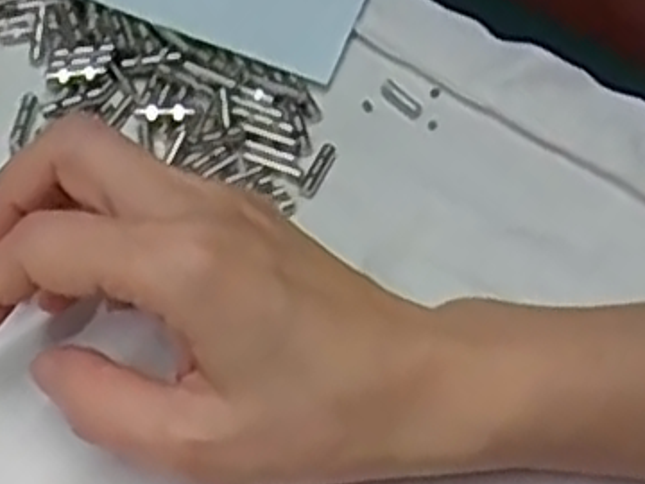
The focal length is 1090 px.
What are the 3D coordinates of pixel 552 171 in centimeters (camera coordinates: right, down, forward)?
(7.5, -2.3, 35.3)

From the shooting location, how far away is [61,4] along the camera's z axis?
375 mm

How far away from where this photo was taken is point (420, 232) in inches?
13.36

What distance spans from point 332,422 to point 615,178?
149 mm

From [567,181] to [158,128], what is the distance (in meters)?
0.133

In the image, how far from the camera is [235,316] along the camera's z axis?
245 millimetres

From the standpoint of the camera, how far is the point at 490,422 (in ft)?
0.834

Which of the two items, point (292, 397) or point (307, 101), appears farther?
point (307, 101)

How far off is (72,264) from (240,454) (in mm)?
58

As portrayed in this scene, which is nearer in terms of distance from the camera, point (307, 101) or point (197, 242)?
point (197, 242)

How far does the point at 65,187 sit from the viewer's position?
0.271 m

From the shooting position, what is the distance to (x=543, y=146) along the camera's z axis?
1.175ft

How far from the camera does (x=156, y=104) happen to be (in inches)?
14.03

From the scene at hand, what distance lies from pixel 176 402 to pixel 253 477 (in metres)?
0.025

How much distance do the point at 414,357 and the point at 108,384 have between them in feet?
0.242

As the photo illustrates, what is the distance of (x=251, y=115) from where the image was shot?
351 mm

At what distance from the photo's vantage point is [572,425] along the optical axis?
26.0 centimetres

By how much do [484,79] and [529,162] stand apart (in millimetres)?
35

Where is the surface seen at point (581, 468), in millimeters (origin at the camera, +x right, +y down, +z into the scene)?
(64, 56, 270)

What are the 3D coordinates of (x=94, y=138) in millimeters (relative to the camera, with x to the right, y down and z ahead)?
(-56, -25, 269)

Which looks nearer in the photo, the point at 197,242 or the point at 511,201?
the point at 197,242
